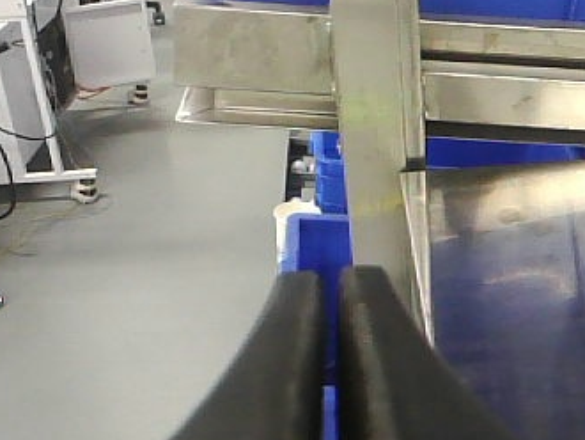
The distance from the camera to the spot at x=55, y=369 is 171.8 cm.
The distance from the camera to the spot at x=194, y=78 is 69.8 cm.
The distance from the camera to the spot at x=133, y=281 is 196.6 cm.
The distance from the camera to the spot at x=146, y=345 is 176.5 cm.
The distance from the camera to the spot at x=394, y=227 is 69.7 cm.
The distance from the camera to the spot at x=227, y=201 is 225.9 cm.
